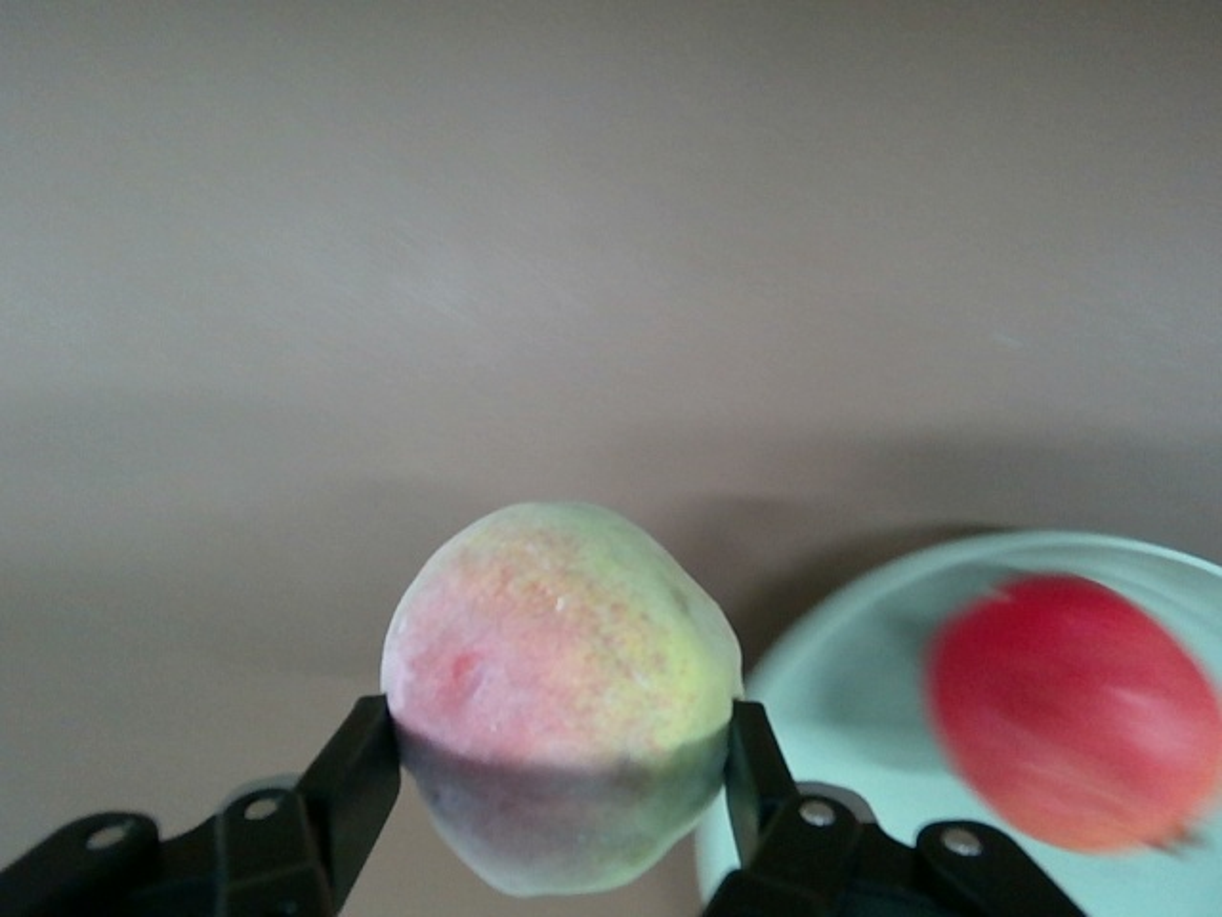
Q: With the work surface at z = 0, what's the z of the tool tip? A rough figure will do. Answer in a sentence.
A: The drop is 12 cm.
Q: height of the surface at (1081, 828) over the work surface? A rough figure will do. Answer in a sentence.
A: Its height is 7 cm.
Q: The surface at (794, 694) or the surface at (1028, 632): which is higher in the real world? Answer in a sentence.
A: It's the surface at (1028, 632).
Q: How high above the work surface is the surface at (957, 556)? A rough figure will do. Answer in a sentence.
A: It's 3 cm up.
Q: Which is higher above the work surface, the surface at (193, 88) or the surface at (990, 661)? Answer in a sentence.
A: It's the surface at (990, 661).
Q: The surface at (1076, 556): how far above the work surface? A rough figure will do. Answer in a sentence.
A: It's 2 cm up.
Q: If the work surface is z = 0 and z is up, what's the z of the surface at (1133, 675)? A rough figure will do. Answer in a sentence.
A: Its height is 8 cm.
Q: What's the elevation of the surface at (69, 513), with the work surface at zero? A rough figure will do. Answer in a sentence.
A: It's 0 cm up.
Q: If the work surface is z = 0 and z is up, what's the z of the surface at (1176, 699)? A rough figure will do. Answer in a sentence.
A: Its height is 8 cm.
